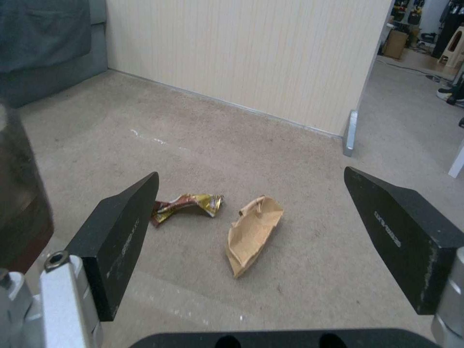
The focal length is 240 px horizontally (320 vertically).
Query: How wide do my fingers need to spread to hold the brown paper at <249, 233>?
1. 0.089 m
2. 0.180 m
Result: 1. 0.089 m
Query: What depth would a depth sensor at the camera report for the brown paper at <249, 233>?
1. 1.130 m
2. 0.572 m
Result: 2. 0.572 m
Query: Could you work out the distance between the gold-and-red wrapper at <208, 202> and the brown paper at <249, 233>?
1. 0.207 m
2. 0.126 m
Result: 2. 0.126 m
